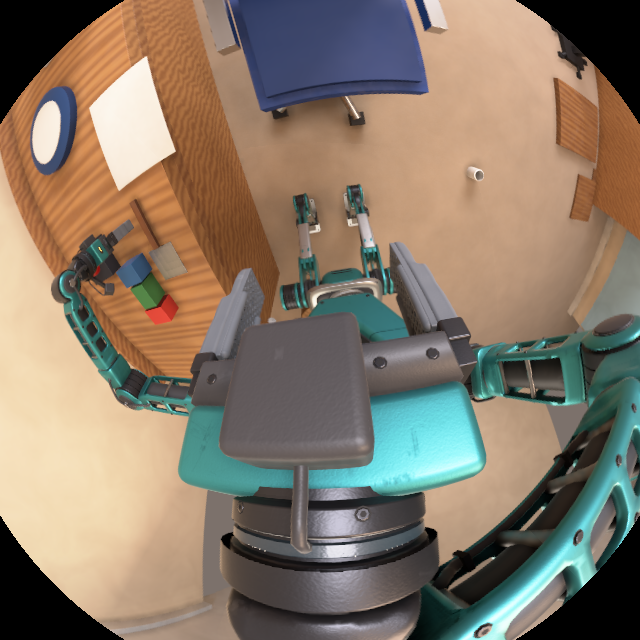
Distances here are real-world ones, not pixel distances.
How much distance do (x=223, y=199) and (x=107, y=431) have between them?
139.1 centimetres

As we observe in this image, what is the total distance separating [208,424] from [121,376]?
51.8cm

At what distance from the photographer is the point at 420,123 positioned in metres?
0.782

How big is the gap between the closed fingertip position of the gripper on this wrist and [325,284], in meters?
0.465

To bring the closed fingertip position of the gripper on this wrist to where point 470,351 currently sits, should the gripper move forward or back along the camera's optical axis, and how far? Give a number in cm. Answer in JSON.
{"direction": "back", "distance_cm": 8.1}

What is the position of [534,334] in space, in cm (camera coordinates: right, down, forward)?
(290.0, 19.6, 207.3)

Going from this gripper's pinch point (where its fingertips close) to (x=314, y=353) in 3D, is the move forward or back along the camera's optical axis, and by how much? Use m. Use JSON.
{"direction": "back", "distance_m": 0.105}

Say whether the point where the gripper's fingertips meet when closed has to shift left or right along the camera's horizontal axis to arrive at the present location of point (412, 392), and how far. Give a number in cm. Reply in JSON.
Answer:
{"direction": "right", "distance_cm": 2.5}

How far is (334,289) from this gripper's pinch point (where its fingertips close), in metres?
0.456

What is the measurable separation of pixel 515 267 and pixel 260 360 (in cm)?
220.9

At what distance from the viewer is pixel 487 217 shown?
113.1 cm

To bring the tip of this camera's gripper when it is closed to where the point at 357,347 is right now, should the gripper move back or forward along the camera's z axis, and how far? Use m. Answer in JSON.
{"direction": "back", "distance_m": 0.106}

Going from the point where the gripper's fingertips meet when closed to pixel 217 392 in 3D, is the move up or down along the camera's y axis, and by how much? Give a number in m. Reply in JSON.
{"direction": "down", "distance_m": 0.060}

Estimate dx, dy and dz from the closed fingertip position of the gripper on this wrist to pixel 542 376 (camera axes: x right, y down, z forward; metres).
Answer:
(0.259, 0.101, 0.012)

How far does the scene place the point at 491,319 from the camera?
1.850 m

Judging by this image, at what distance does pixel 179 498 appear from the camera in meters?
1.091

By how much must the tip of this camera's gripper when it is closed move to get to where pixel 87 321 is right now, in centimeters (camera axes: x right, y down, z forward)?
(-47.4, 3.8, 13.0)

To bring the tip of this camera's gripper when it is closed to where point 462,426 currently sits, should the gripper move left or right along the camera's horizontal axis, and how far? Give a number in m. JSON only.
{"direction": "right", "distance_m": 0.037}

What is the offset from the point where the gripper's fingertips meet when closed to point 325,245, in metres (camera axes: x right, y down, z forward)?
(0.033, -0.429, 1.201)

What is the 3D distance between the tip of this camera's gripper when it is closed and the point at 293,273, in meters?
1.390
